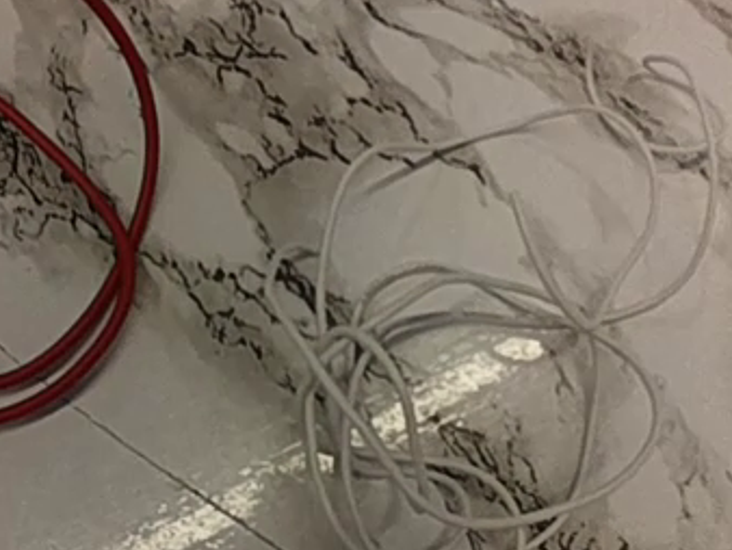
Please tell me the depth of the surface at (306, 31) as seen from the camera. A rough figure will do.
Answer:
18cm.
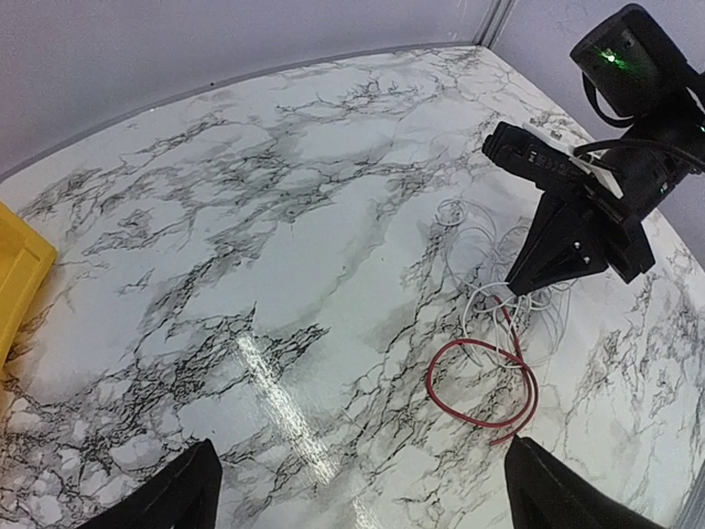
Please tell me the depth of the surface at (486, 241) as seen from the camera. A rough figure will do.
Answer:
34cm.
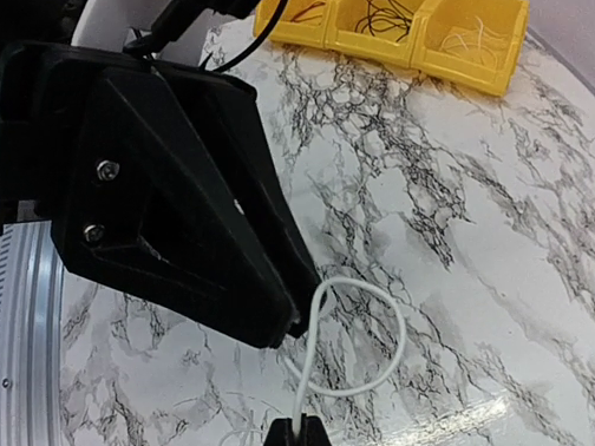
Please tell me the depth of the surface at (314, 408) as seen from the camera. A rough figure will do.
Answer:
29cm.
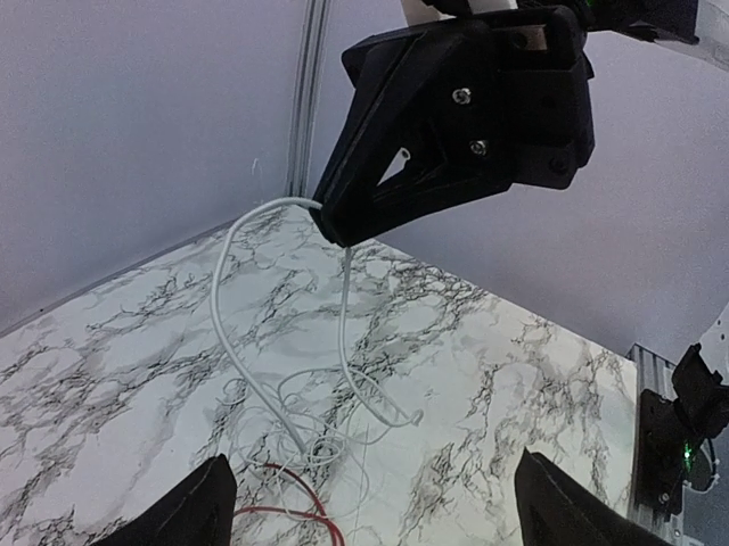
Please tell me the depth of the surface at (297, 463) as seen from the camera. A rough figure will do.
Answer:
31cm.
